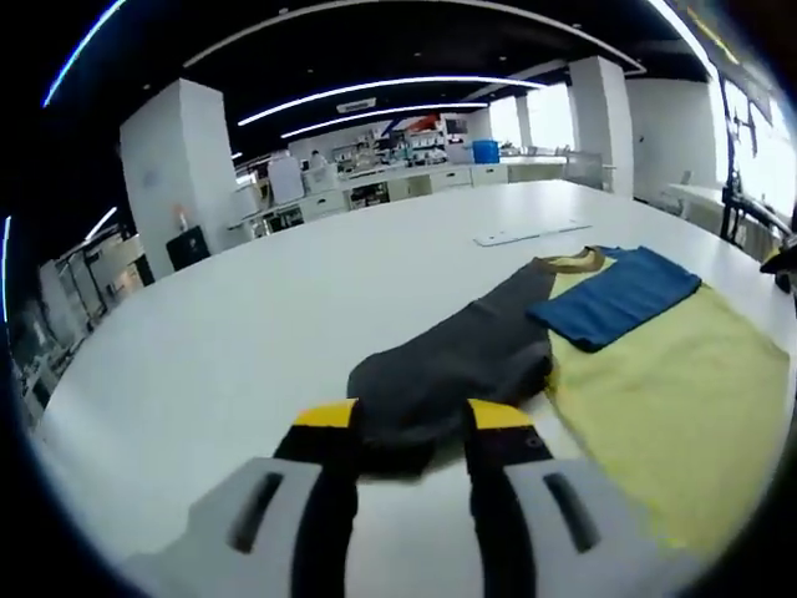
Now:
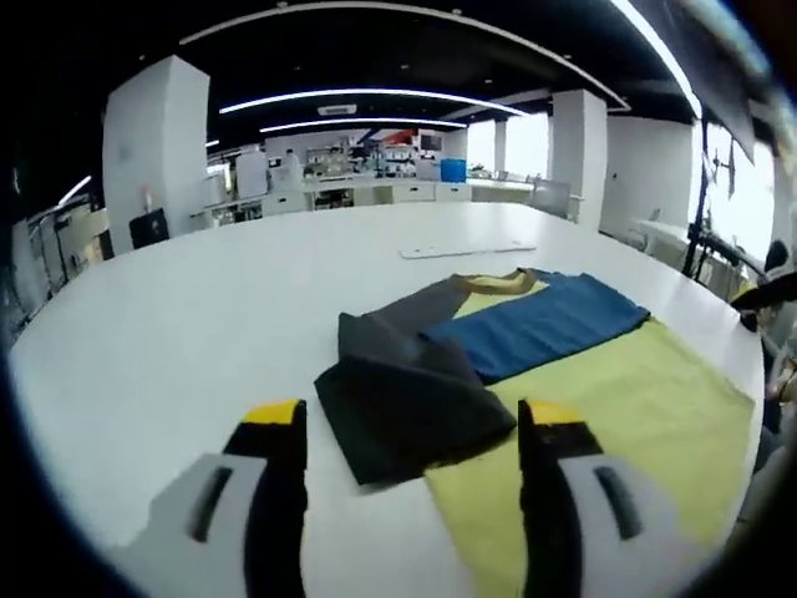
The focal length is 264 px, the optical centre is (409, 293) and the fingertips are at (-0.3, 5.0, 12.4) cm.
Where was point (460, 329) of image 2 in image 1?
[559, 306]
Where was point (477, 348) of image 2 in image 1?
[578, 321]
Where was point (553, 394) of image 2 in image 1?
[642, 354]
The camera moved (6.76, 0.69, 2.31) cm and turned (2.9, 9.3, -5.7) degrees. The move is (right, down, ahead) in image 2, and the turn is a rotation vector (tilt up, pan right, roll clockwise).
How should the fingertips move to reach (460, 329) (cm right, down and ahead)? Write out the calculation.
Match in image 1: (559, 306)
Lens distortion: too large to triangulate
Estimated depth ≈ 24.8 cm
Right of the camera = (x - centre x) × depth / focal length = (460 - 409) × 24.8 / 264 = 4.8 cm
Down from the camera = (y - centre y) × depth / focal length = (329 - 293) × 24.8 / 264 = 3.4 cm
From the fingertips = (right, down, depth) - fingertips = (4.8, 3.4, 24.8) - (-0.3, 5.0, 12.4) = (5.1, -1.6, 12.4) cm
Between the fingers? no
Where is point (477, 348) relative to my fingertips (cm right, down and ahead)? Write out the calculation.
Match in image 1: (578, 321)
Lens distortion: too large to triangulate
Estimated depth ≈ 22.3 cm
Right of the camera ≈ 6.0 cm
Down from the camera ≈ 4.8 cm
From the fingertips = (right, down, depth) - fingertips = (6.0, 4.8, 22.3) - (-0.3, 5.0, 12.4) = (6.3, -0.2, 9.9) cm
Between the fingers? no
